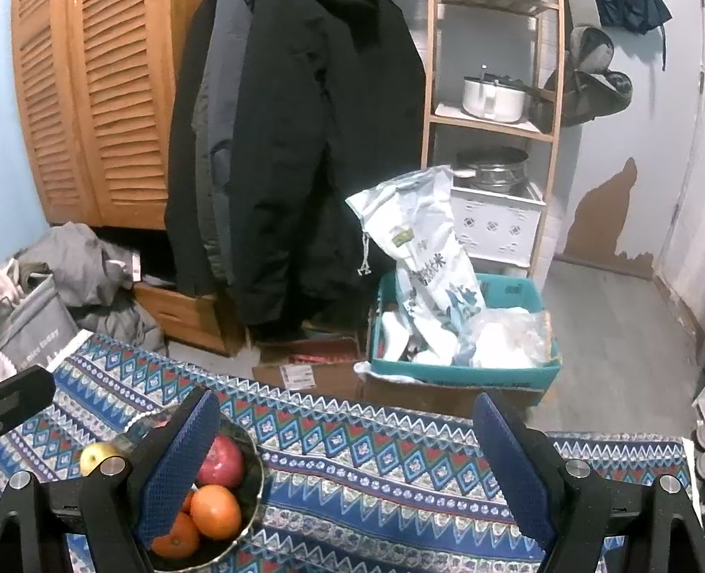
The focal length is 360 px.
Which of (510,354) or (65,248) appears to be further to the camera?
(65,248)

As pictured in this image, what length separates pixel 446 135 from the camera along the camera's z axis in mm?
940

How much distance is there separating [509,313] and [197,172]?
0.630m

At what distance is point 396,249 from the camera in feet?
1.958

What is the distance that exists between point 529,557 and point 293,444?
0.344 m

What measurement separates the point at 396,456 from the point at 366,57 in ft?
2.433

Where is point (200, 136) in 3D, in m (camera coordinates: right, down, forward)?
(-0.280, -0.279, 0.592)

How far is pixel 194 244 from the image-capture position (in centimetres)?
71.7

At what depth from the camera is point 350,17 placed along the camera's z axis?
1.914ft

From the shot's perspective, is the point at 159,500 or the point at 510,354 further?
the point at 510,354

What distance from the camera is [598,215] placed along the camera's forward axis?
4.557ft

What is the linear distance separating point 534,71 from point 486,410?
1.047 metres

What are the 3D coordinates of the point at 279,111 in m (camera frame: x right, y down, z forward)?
(-0.121, -0.294, 0.550)

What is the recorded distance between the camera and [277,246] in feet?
2.176

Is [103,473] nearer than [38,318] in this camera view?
Yes

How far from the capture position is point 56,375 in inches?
18.94

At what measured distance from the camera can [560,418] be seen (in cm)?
86.0

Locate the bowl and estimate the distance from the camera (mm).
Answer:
[251, 512], 331 mm
